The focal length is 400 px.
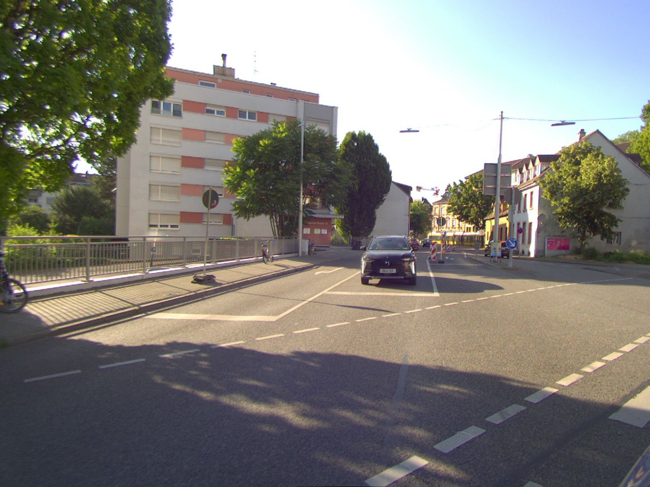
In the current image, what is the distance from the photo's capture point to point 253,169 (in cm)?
2687

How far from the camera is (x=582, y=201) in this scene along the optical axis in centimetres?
3055

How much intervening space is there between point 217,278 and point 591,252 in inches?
1256

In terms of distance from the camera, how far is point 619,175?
29.1m

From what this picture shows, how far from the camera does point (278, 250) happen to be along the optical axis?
25495mm

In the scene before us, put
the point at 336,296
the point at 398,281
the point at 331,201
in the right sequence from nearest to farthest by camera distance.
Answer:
the point at 336,296 → the point at 398,281 → the point at 331,201

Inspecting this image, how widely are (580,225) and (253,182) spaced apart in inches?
1194

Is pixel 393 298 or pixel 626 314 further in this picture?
pixel 393 298

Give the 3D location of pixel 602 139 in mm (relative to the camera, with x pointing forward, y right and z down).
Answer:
(35984, 25687, -9257)

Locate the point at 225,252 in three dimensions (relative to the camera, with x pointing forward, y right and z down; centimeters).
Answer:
(1859, -449, 38)

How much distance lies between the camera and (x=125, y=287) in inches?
439

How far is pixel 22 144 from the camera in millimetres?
10054

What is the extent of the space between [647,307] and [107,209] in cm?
5870

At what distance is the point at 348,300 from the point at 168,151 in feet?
120

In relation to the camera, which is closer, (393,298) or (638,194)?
(393,298)

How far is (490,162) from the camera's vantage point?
25.2m

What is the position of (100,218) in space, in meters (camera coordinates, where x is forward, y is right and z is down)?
(53.27, -28.71, -3.11)

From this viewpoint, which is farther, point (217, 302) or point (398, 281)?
point (398, 281)

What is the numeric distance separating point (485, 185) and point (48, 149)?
22700 mm

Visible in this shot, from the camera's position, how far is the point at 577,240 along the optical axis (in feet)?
119

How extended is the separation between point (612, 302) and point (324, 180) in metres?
22.4

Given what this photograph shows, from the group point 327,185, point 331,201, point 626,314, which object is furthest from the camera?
point 331,201

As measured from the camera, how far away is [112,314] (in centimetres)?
816
